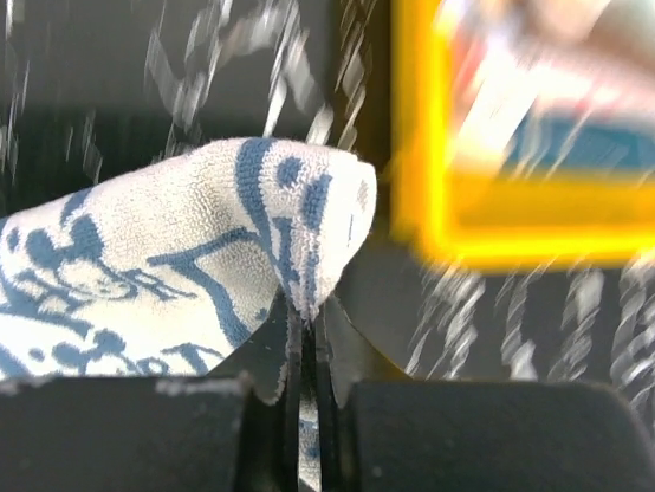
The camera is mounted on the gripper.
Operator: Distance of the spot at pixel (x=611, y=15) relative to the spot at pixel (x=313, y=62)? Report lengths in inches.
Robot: 5.6 in
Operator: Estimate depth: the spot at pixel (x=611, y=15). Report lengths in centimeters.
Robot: 18.1 cm
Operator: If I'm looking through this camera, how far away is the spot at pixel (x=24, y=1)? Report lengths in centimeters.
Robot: 20.8 cm
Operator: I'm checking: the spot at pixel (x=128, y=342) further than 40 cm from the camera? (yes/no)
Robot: no
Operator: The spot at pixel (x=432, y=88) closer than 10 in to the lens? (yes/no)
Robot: yes
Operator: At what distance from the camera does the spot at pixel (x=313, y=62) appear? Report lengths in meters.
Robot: 0.255 m
